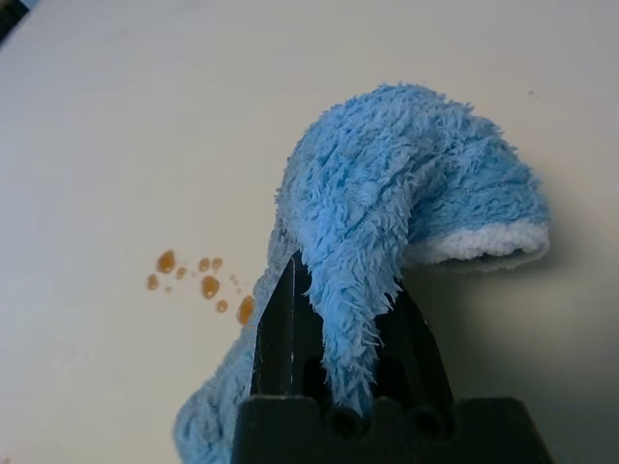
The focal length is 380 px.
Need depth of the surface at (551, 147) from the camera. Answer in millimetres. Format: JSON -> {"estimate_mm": 145}
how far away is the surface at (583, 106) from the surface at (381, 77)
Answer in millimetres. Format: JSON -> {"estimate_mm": 103}
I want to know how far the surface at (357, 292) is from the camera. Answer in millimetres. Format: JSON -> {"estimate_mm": 84}
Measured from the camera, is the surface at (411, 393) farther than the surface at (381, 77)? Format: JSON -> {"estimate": false}
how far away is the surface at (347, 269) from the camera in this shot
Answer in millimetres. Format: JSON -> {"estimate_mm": 87}
